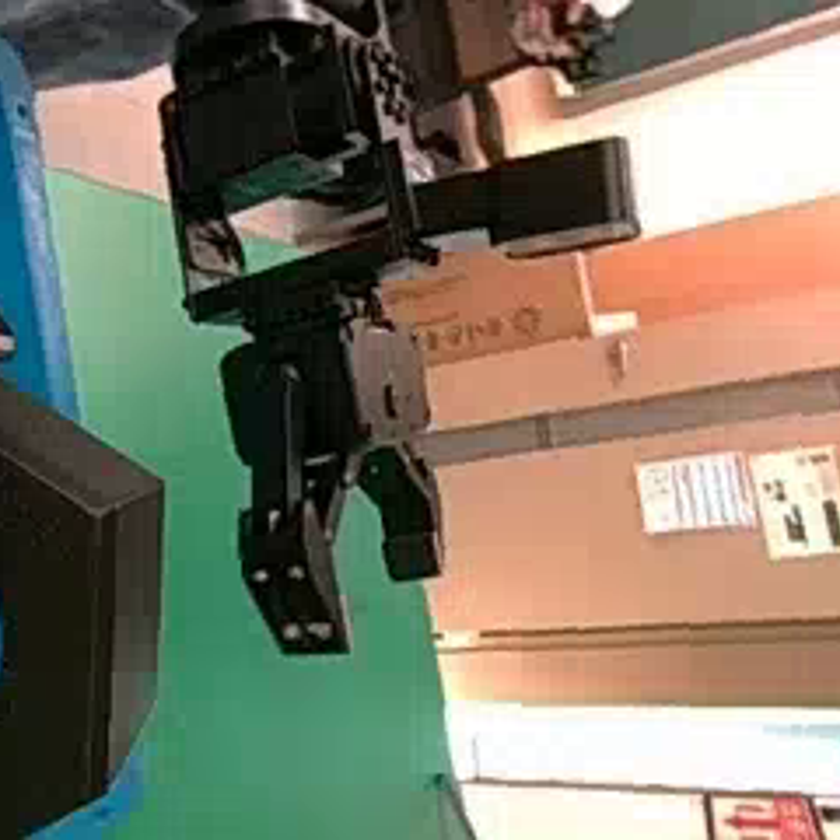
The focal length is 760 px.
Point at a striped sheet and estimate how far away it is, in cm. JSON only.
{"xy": [694, 495], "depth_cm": 215.6}
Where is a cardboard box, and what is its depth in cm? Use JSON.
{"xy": [498, 309], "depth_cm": 243.4}
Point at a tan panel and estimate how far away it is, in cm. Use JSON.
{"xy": [551, 526], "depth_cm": 232.2}
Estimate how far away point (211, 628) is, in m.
0.609
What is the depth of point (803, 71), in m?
2.319
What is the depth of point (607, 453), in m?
2.273
